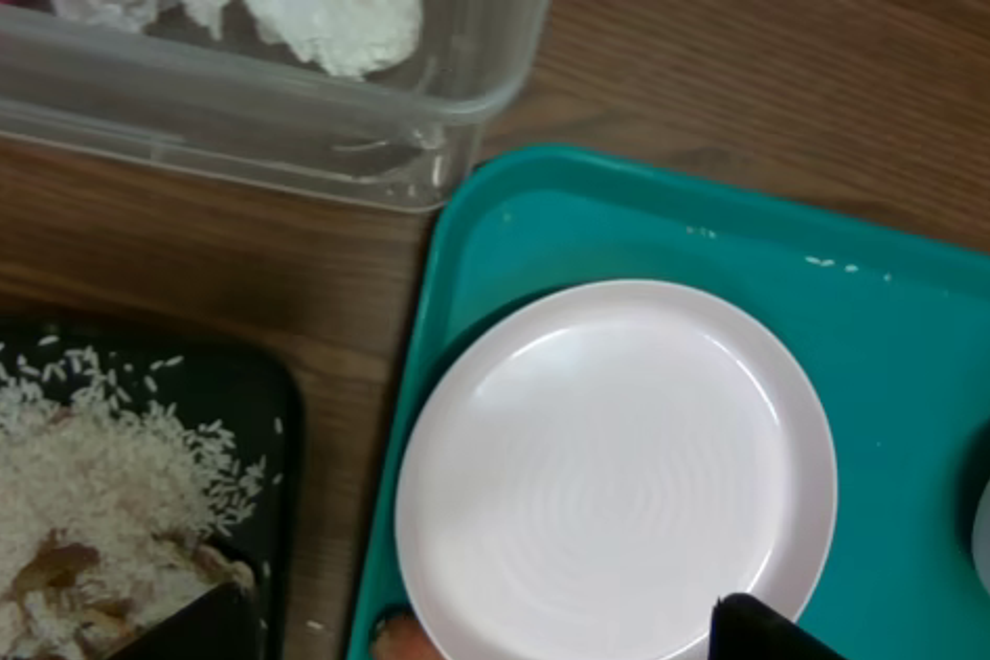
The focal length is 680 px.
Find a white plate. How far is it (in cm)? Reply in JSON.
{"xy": [618, 480], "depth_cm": 29.2}
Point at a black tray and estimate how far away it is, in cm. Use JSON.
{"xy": [231, 386], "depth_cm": 26.4}
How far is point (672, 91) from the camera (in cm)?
28.5
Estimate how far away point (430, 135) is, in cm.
26.4
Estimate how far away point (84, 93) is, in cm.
24.3
